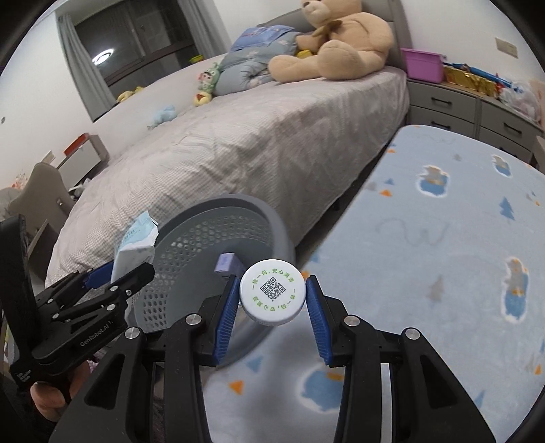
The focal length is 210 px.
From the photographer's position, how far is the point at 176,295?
1.165ft

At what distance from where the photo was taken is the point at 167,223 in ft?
1.097

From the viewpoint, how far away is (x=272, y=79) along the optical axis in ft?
3.823

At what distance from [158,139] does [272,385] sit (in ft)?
3.335

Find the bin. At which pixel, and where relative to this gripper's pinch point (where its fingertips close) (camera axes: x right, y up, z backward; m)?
(211, 245), offset (-0.120, 0.003, -0.264)

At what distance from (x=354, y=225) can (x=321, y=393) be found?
19.3cm

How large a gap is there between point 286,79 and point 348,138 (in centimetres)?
54.8

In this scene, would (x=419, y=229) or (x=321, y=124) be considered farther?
(x=321, y=124)

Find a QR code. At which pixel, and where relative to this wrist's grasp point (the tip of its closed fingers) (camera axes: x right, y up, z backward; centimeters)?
[271, 290], offset (-0.2, 0.2, 1.5)

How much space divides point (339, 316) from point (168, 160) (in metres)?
0.529

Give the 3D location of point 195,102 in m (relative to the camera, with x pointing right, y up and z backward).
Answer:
(-0.619, 1.004, -1.362)

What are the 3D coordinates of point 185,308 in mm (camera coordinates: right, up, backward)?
(-172, -157, -365)

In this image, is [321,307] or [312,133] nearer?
[321,307]

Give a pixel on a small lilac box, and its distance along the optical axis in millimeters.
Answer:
(227, 262), 379 millimeters

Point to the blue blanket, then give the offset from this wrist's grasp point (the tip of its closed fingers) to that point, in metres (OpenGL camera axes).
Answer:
(443, 273), offset (0.180, -0.011, -0.035)

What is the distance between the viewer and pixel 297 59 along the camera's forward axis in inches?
32.08

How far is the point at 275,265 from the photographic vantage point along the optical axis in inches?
4.81

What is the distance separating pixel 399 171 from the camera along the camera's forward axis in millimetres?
290

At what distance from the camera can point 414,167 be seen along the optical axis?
0.285 meters

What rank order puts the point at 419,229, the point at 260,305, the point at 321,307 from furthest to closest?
the point at 419,229
the point at 260,305
the point at 321,307

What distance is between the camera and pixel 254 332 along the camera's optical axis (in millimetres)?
173
